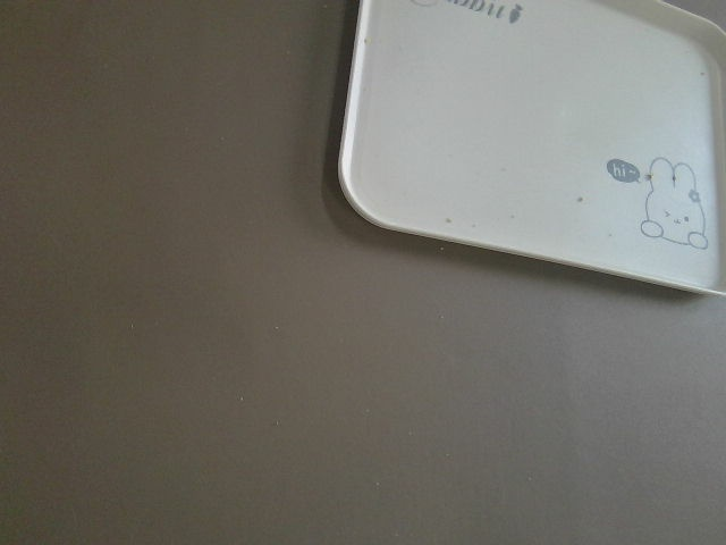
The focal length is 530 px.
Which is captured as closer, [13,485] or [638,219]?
[13,485]

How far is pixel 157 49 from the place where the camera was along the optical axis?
0.942 ft

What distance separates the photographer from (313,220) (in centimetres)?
29.5

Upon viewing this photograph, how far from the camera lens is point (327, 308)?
0.288 metres

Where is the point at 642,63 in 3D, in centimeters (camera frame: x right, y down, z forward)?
(20.9, -15.9, 39.4)

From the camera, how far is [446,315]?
308mm

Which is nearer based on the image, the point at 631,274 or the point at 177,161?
the point at 177,161

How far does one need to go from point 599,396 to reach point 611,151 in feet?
0.555

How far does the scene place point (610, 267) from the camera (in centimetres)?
34.4

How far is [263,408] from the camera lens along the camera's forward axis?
0.268 metres

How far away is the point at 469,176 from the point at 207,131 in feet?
0.518

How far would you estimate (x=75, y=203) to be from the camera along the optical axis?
0.260 m

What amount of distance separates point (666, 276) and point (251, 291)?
279 mm

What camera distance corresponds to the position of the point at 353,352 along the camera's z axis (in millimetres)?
287

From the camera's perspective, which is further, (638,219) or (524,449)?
(638,219)

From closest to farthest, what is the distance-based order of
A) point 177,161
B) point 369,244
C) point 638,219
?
point 177,161 → point 369,244 → point 638,219

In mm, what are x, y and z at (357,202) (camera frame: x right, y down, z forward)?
(-3, -41, 294)

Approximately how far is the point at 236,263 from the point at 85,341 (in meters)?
0.080

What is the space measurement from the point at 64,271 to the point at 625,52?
0.400 meters

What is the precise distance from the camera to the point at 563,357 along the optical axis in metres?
0.326

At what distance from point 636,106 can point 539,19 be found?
0.095 m

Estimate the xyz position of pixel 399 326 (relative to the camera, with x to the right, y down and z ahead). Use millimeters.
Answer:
(21, 29, 298)

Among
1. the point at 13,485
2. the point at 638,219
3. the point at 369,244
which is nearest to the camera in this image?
the point at 13,485
